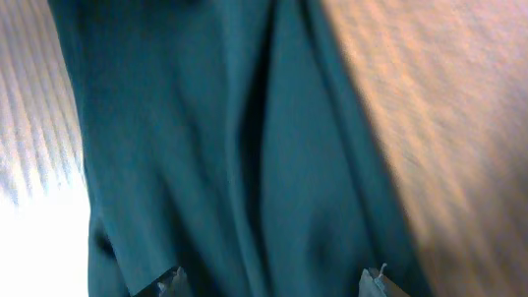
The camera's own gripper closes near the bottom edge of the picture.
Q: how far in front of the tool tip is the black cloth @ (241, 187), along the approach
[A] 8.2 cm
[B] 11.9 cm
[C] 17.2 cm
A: [A] 8.2 cm
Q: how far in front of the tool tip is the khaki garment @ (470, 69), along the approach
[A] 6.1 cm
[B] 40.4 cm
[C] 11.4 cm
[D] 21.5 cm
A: [C] 11.4 cm
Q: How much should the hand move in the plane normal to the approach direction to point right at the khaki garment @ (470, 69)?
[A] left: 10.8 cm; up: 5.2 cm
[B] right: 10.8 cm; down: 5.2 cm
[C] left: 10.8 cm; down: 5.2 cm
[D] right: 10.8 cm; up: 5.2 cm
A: [D] right: 10.8 cm; up: 5.2 cm
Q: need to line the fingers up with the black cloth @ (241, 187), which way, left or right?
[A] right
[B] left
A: [B] left
